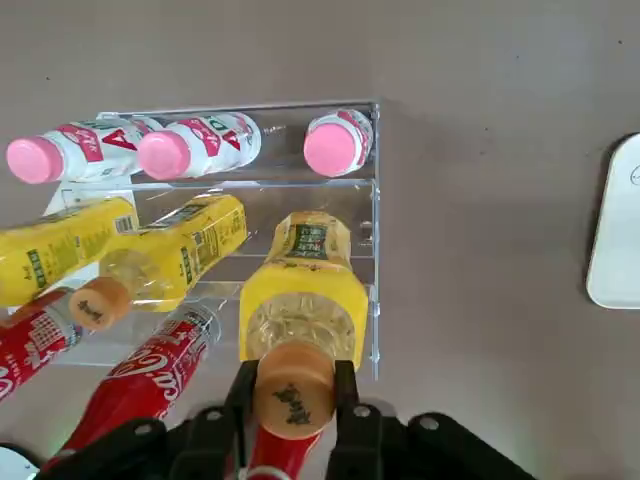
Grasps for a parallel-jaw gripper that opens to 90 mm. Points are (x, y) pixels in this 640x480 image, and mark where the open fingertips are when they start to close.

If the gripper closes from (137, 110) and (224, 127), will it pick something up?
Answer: No

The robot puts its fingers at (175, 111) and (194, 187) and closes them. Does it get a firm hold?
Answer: Yes

